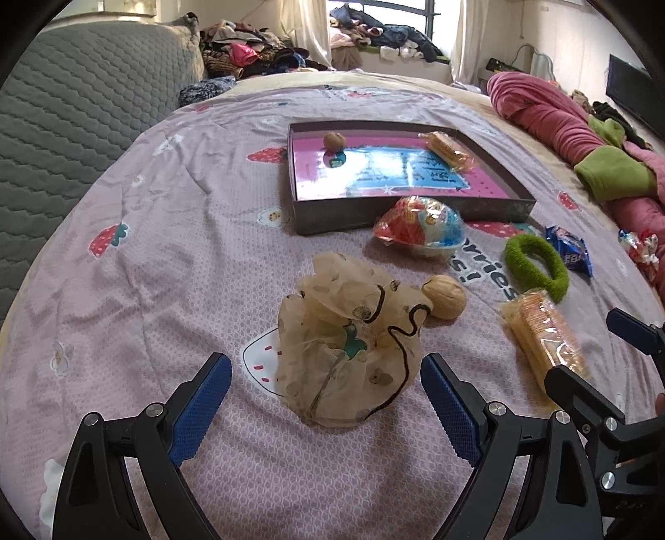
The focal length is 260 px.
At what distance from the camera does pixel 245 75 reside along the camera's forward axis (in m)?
1.154

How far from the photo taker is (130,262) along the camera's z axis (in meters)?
0.193

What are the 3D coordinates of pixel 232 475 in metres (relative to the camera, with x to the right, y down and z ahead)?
(-0.050, 0.100, 0.101)

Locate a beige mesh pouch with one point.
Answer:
(349, 341)

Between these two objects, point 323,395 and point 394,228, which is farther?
point 394,228

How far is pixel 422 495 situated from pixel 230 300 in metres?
0.174

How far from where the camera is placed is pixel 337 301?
0.401 ft

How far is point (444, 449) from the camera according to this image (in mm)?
109

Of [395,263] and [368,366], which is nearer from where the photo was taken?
[368,366]

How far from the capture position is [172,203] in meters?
0.256

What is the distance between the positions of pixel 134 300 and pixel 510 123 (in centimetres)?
112.9

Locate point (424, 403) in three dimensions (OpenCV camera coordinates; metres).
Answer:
(0.055, 0.068, 0.129)

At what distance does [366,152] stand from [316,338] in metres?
0.300

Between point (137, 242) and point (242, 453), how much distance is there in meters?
0.226

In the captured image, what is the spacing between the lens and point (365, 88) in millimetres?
651

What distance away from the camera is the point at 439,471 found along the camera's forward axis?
10.1 cm

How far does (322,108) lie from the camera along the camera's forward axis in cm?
45.9

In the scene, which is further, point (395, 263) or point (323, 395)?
point (395, 263)
